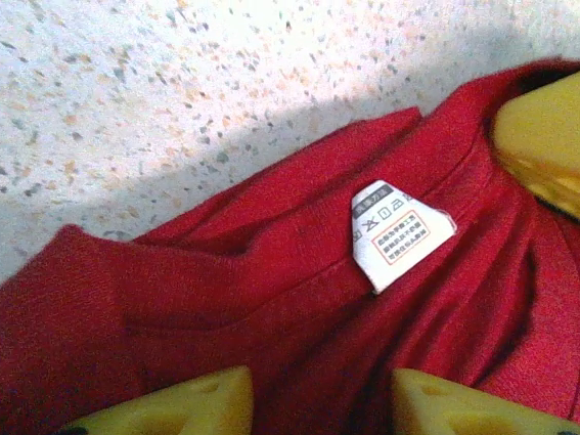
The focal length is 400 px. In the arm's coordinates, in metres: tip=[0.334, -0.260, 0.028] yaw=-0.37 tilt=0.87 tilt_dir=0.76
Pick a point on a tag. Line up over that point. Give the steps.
Tag: pixel (398, 236)
Where the gripper would land: (316, 391)
Gap right in the image ≈ 0.017 m
Gap up in the image ≈ 0.038 m
Image right, in the arm's axes = (cos(yaw), sin(yaw)) = (cos(-0.37), sin(-0.37)) = (0.932, -0.362)
Image up, in the arm's axes = (-sin(yaw), cos(yaw)) = (0.362, 0.932)
Move = gap right × image right + gap up × image up = 0.017 × (0.932, -0.362) + 0.038 × (0.362, 0.932) = (0.030, 0.029) m
Target = tip + move = (0.334, -0.260) + (0.030, 0.029) = (0.364, -0.231) m
Distance to move = √(0.030² + 0.029²) = 0.042 m
Lined up before moving (within 0.02 m)? 0.042 ≥ 0.02, so no
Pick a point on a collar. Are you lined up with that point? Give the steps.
Collar: pixel (293, 283)
Where the gripper would land: (316, 391)
Gap right in the image ≈ -0.006 m
Gap up in the image ≈ 0.026 m
Image right, in the arm's axes = (cos(yaw), sin(yaw)) = (cos(-0.37), sin(-0.37)) = (0.932, -0.362)
Image up, in the arm's axes = (-sin(yaw), cos(yaw)) = (0.362, 0.932)
Move = gap right × image right + gap up × image up = -0.006 × (0.932, -0.362) + 0.026 × (0.362, 0.932) = (0.004, 0.026) m
Target = tip + move = (0.334, -0.260) + (0.004, 0.026) = (0.338, -0.234) m
Distance to move = √(0.004² + 0.026²) = 0.026 m
Lined up (within 0.02 m)? 0.026 ≥ 0.02, so no
